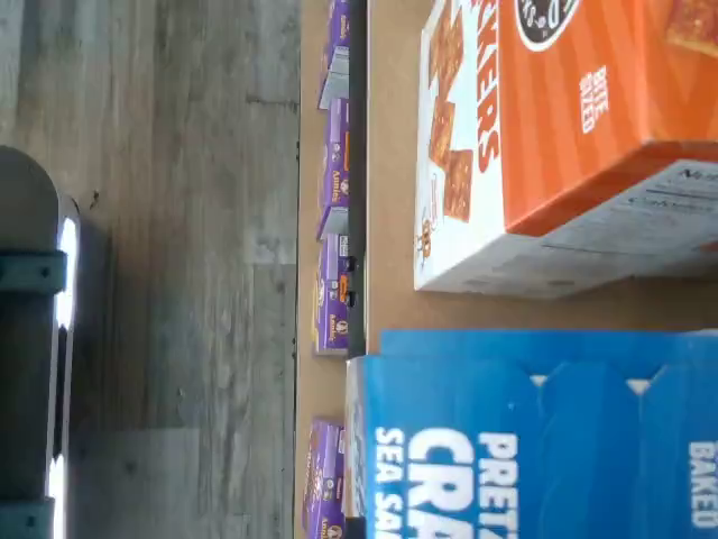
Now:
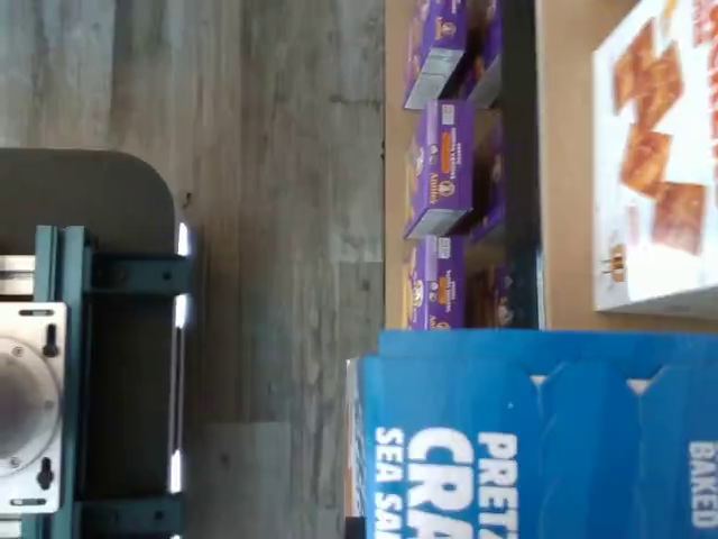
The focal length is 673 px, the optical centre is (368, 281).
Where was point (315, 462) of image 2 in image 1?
[225, 468]
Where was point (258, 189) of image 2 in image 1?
[170, 188]
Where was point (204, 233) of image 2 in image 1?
[112, 234]
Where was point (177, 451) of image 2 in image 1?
[60, 457]
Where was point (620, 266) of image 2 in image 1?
[427, 242]
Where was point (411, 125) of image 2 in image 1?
[322, 125]
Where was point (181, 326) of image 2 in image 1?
[66, 325]
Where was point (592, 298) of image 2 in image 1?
[413, 277]
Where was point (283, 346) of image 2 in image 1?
[193, 349]
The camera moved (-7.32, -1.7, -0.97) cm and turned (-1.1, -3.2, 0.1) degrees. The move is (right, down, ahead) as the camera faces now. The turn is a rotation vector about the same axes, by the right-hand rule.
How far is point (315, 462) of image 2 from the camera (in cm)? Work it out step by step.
Same point in image 1: (225, 468)
Lens distortion: small
Corrected for the turn = (225, 468) rotated by (1.1, 3.2, -0.1) degrees = (265, 453)
Shift in x = 265 - 315 = -50 px
Pixels from centre = 265 - 368 = -103 px
Depth = (focal length × move right - pixels from centre × move ahead) / shift = (673 × (-7.32) - (-103) × (-0.97)) / (-50) = (-4926.36 - 99.91) / (-50) = -5026.27 / (-50) = 100.5 cm
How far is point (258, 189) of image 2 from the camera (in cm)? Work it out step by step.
Same point in image 1: (170, 188)
Lens distortion: small
Corrected for the turn = (170, 188) rotated by (1.1, 3.2, -0.1) degrees = (210, 177)
Shift in x = 210 - 258 = -48 px
Pixels from centre = 210 - 368 = -158 px
Depth = (focal length × move right - pixels from centre × move ahead) / shift = (673 × (-7.32) - (-158) × (-0.97)) / (-48) = (-4926.36 - 153.26) / (-48) = -5079.62 / (-48) = 105.8 cm
